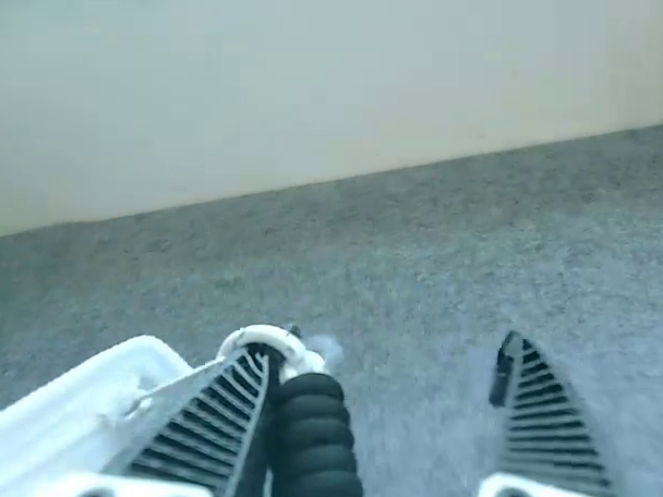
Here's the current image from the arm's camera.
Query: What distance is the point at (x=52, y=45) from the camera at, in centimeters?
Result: 41.3 cm.
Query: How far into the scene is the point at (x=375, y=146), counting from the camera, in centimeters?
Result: 48.6 cm.
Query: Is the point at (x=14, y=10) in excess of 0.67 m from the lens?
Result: No.
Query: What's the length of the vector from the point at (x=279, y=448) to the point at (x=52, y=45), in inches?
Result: 17.3 in.
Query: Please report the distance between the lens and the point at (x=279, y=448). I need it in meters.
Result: 0.098 m.
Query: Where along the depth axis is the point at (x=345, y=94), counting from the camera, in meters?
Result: 0.456 m.
